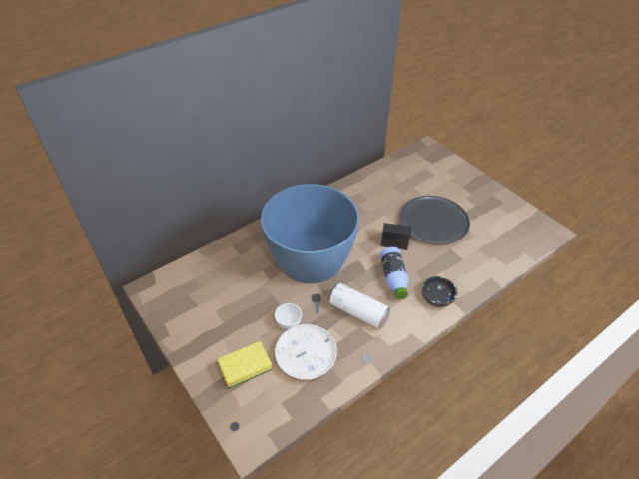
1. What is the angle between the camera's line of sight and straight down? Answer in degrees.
43
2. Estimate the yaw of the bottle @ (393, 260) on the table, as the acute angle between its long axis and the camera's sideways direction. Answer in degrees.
83
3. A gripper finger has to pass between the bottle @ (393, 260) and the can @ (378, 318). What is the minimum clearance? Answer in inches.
1.6
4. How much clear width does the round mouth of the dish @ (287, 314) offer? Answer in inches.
2.2
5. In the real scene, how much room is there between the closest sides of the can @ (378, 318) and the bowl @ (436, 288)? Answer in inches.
3.6
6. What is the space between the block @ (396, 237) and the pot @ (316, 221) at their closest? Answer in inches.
3.1
